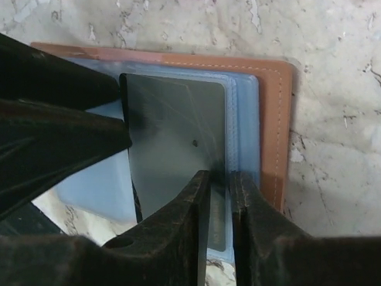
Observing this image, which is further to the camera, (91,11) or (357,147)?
(91,11)

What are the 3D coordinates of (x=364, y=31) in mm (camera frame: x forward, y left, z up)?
(110, -61, 40)

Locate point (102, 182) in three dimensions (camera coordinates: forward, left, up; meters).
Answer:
(0.205, 0.050, -0.023)

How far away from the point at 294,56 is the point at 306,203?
0.207 feet

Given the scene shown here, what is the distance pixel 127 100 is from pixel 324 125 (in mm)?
93

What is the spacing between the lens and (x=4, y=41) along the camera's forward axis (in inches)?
5.71

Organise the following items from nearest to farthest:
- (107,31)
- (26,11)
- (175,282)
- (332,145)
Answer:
(175,282) < (332,145) < (107,31) < (26,11)

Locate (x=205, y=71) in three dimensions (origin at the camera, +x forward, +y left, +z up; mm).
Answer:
(149, -7, 32)

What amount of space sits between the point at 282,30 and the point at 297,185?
0.07m

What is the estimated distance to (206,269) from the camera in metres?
0.19

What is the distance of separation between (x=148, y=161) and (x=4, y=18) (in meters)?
0.14

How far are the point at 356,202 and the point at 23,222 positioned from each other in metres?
0.26

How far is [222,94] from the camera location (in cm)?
14.0

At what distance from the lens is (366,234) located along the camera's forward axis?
0.425 ft

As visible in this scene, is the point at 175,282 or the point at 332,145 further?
the point at 332,145

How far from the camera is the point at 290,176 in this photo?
0.14 meters

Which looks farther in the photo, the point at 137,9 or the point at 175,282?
the point at 137,9

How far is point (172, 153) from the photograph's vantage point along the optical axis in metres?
0.16

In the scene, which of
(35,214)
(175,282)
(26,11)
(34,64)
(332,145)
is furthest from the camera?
(35,214)

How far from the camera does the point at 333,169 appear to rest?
0.427 ft

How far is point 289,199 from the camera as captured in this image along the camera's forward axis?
146 mm

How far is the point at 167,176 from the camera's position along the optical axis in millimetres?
170
